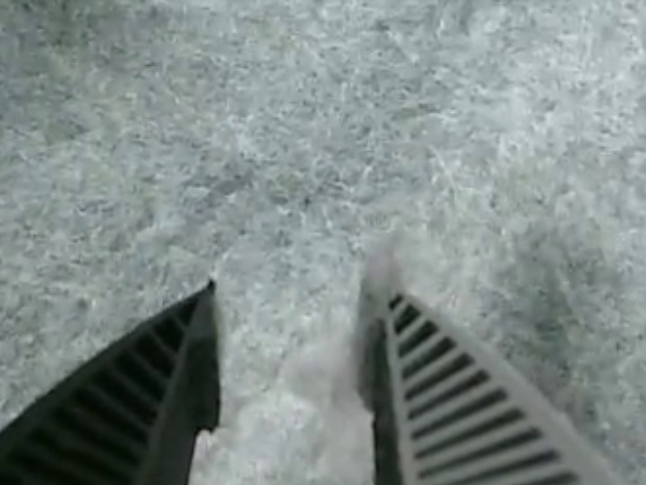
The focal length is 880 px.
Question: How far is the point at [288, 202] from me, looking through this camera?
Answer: Depth: 9.6 in.

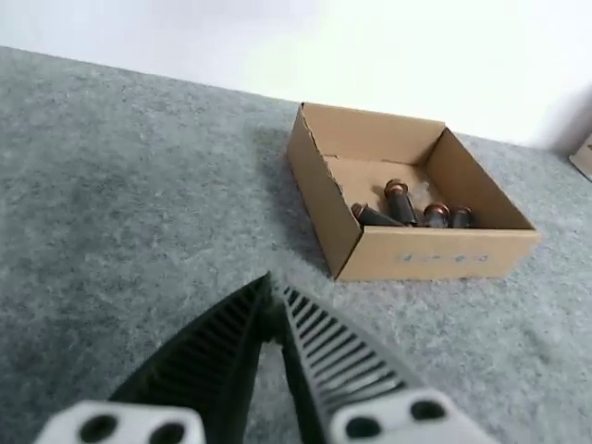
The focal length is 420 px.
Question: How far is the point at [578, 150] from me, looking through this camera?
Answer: Depth: 21.3 in.

